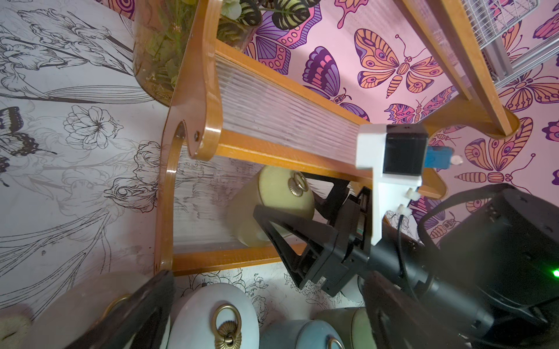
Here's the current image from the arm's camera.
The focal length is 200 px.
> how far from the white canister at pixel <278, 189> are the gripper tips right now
0.117 meters
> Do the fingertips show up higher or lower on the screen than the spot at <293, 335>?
higher
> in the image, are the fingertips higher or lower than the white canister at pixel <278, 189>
lower
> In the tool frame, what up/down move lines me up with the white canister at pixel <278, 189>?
down 0.022 meters
